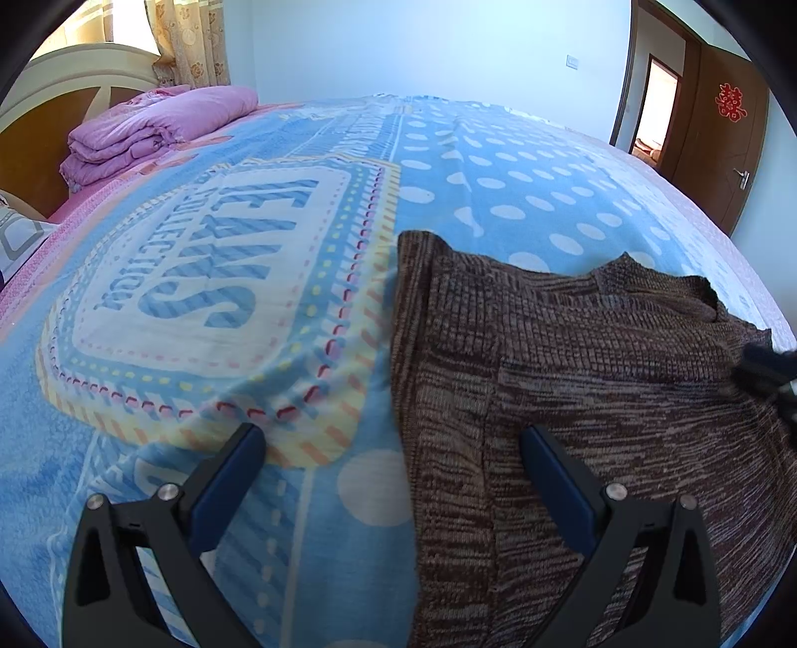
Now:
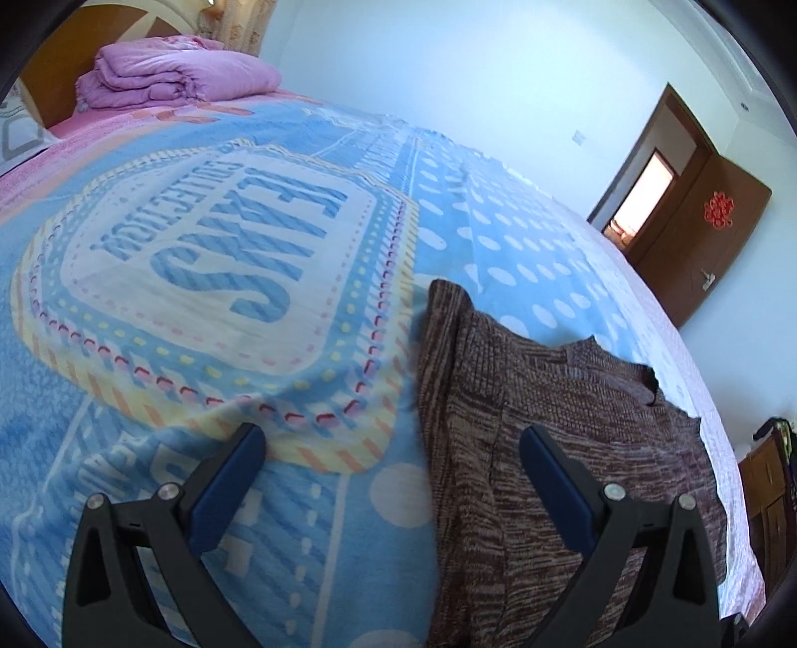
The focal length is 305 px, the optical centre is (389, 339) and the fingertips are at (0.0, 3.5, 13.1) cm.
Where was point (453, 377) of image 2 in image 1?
[423, 338]
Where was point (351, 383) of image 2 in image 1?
[313, 368]
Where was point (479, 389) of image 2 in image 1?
[463, 346]
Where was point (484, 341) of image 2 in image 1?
[469, 287]
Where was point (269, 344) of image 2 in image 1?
[236, 347]
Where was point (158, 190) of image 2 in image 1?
[145, 238]
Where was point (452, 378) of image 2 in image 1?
[423, 340]
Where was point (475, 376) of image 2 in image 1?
[457, 332]
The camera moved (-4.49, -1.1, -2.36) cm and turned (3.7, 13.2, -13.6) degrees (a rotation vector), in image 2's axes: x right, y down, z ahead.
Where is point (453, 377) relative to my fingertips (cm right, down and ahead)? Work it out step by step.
Match in image 1: (423, 338)
Lens distortion: small
With the camera's turn undone = (423, 338) rotated by (-3.7, -13.2, 13.6) degrees = (350, 357)
Parallax in x = 350 - 453 = -103 px
Pixels from centre = 350 - 389 = -39 px
Depth = (focal length · move right - pixels from centre · move ahead) / parallax = (305 · (-4.49) - (-39) · (-2.36)) / (-103) = (-1369.45 - 92.04) / (-103) = -1461.49 / (-103) = 14.2 cm
Right of the camera = (x - centre x) · depth / focal length = (453 - 389) · 14.2 / 305 = 3.0 cm
Down from the camera = (y - centre y) · depth / focal length = (377 - 339) · 14.2 / 305 = 1.8 cm
Offset = (right, down, depth) - fingertips = (3.0, 1.8, 14.2) - (0.0, 3.5, 13.1) = (3.0, -1.7, 1.1) cm
Would closing now pinch that exact spot? no
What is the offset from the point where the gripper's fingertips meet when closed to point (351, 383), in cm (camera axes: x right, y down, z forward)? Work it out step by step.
Match in image 1: (313, 368)
Lens distortion: small
With the camera's turn undone = (313, 368) rotated by (-3.7, -13.2, 13.6) degrees = (224, 362)
Parallax in x = 224 - 351 = -127 px
Pixels from centre = 224 - 389 = -165 px
Depth = (focal length · move right - pixels from centre · move ahead) / parallax = (305 · (-4.49) - (-165) · (-2.36)) / (-127) = (-1369.45 - 389.4) / (-127) = -1758.85 / (-127) = 13.8 cm
Right of the camera = (x - centre x) · depth / focal length = (351 - 389) · 13.8 / 305 = -1.7 cm
Down from the camera = (y - centre y) · depth / focal length = (383 - 339) · 13.8 / 305 = 2.0 cm
Offset = (right, down, depth) - fingertips = (-1.7, 2.0, 13.8) - (0.0, 3.5, 13.1) = (-1.7, -1.5, 0.7) cm
Would closing now pinch that exact spot? maybe
